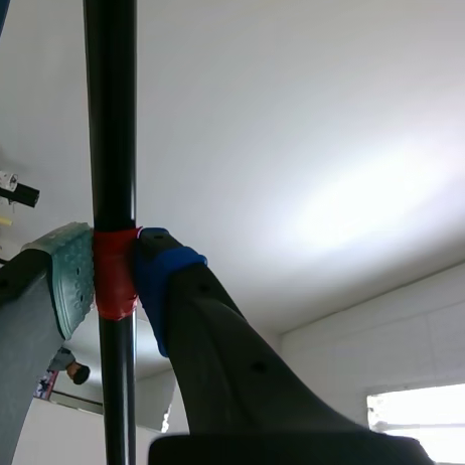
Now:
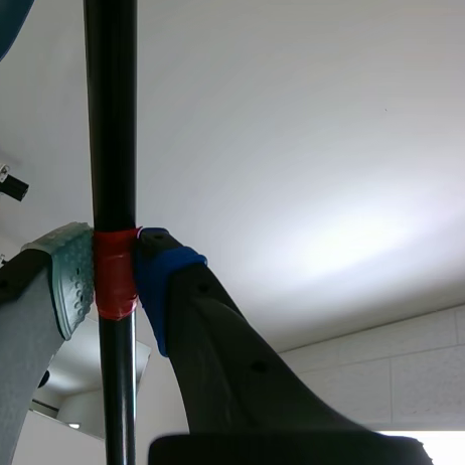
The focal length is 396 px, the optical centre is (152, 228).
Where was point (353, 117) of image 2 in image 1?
[355, 73]
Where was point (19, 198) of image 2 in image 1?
[32, 205]
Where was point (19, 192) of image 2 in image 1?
[31, 199]
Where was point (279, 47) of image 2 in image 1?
[268, 13]
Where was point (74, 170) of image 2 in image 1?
[82, 169]
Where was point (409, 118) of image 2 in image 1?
[414, 65]
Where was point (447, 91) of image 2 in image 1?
[452, 29]
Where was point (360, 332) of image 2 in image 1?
[392, 291]
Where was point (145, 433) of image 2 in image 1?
hidden
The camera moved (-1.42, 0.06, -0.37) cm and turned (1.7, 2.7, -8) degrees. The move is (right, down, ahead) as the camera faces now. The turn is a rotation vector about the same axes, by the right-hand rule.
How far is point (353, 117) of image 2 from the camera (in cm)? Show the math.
Match in image 1: (355, 73)
Lens distortion: small
Without the rotation = (355, 73) rotated by (-1.7, -2.7, 8) degrees = (348, 117)
Disparity in x = 348 − 353 = -5 px, too small to triangulate
Depth by eye ≈ 114.0 cm
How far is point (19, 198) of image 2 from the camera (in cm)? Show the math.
Match in image 1: (32, 205)
Lens distortion: small
Without the rotation = (32, 205) rotated by (-1.7, -2.7, 8) degrees = (15, 198)
Disparity in x = 15 − 19 = -4 px, too small to triangulate
Depth by eye ≈ 172.4 cm
